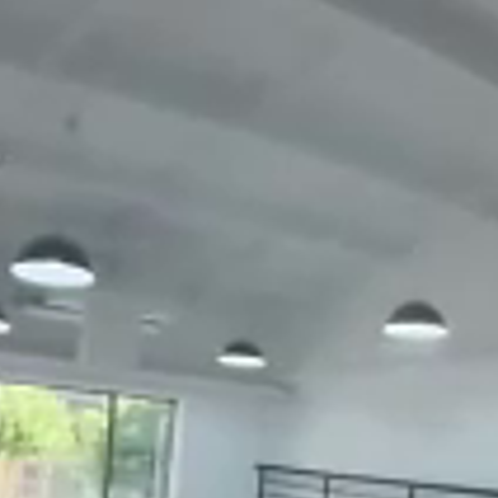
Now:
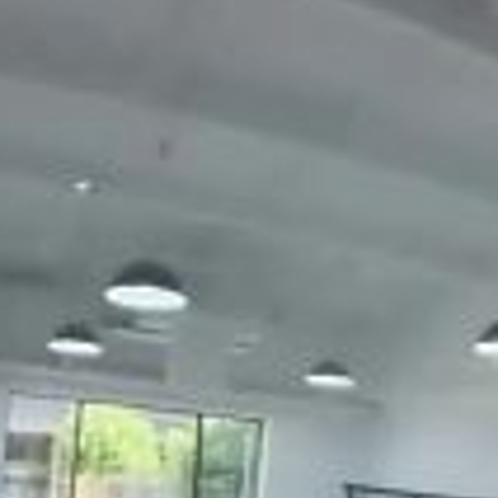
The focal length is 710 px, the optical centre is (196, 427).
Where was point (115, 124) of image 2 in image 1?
[23, 97]
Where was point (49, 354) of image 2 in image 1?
out of view
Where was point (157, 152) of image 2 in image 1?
[67, 127]
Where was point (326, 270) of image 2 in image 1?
[237, 249]
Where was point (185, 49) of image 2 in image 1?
[96, 22]
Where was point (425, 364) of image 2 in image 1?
[335, 345]
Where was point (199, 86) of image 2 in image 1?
[110, 61]
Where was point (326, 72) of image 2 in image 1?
[238, 50]
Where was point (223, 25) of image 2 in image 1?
out of view
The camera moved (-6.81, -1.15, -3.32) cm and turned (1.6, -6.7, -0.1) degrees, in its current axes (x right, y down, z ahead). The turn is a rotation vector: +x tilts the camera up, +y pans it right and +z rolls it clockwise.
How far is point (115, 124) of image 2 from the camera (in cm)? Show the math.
In image 1: (23, 97)
Lens distortion: too large to triangulate
Estimated depth ≈ 481.8 cm
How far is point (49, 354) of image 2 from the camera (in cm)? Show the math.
In image 1: out of view, so can't triangulate
Estimated depth ≈ 595.7 cm
